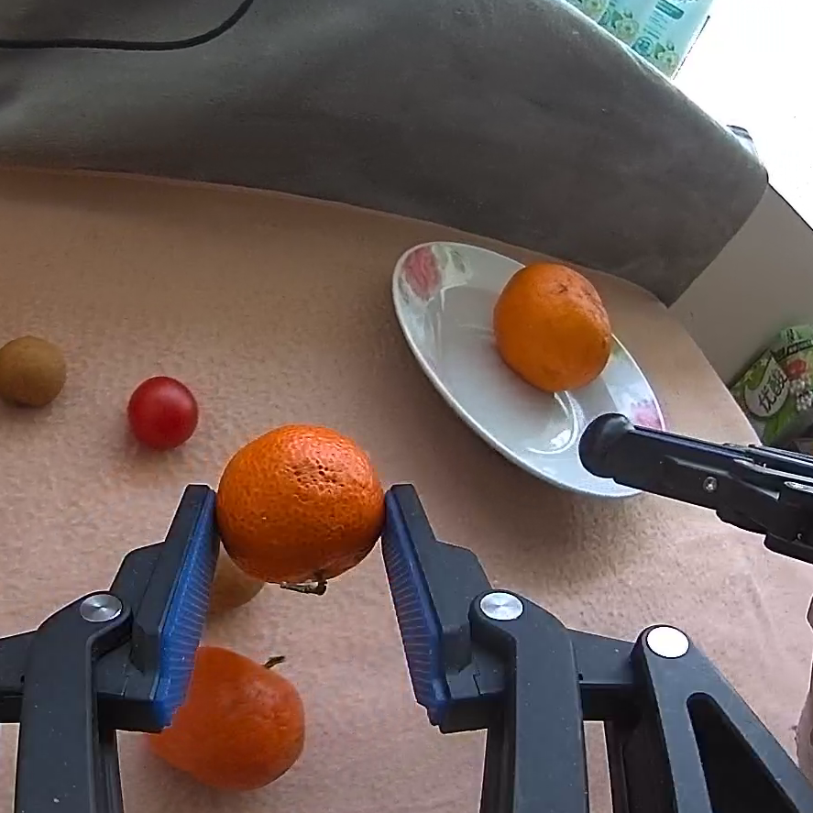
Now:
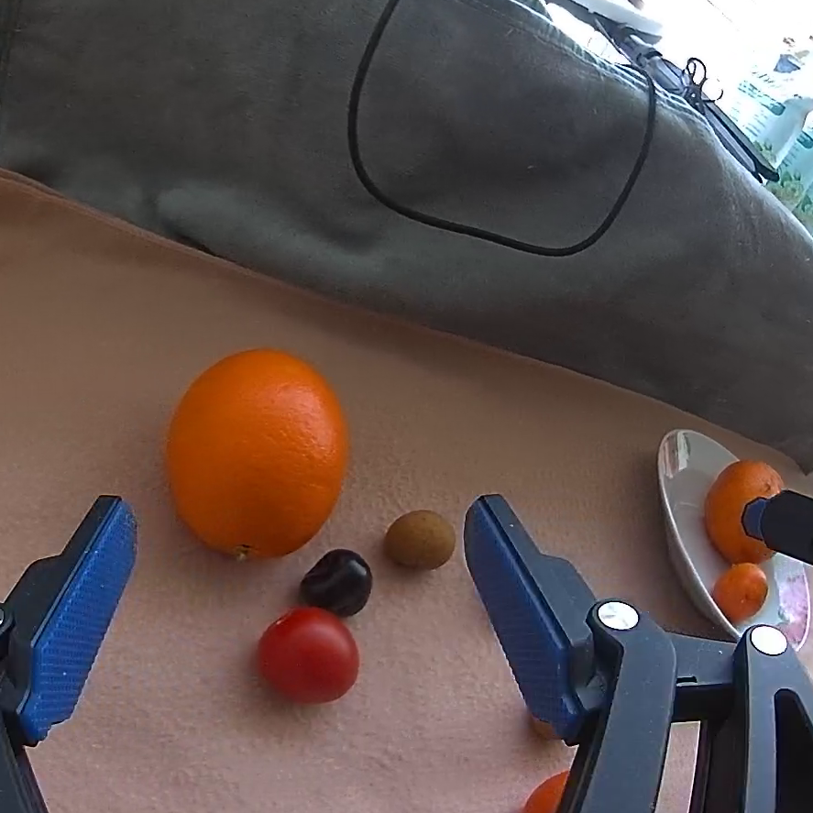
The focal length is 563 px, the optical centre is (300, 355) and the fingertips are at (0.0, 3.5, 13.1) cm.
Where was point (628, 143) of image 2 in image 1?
out of view
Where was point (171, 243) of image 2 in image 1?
out of view
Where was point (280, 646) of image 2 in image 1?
out of view
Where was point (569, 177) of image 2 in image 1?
out of view
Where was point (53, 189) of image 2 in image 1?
out of view
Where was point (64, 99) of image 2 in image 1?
out of view
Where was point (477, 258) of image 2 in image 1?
[114, 80]
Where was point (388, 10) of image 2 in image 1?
out of view
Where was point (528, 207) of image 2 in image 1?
[167, 17]
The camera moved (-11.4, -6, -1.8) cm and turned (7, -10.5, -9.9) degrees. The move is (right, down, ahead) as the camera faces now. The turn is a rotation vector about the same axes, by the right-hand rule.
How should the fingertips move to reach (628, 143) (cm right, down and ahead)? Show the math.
Same point in image 1: out of view, so can't triangulate
Depth ≈ 24.5 cm
Right of the camera ≈ 17.3 cm
Down from the camera ≈ -11.2 cm
Offset = (right, down, depth) − fingertips = (17.3, -11.2, 24.5) − (0.0, 3.5, 13.1) = (17.3, -14.7, 11.4) cm
Would closing now pinch that exact spot? no
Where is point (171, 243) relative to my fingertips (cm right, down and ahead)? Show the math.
Same point in image 1: out of view, so can't triangulate
Depth ≈ 28.7 cm
Right of the camera ≈ -6.8 cm
Down from the camera ≈ -5.9 cm
Offset = (right, down, depth) − fingertips = (-6.8, -5.9, 28.7) − (0.0, 3.5, 13.1) = (-6.8, -9.4, 15.6) cm
Would closing now pinch that exact spot? no
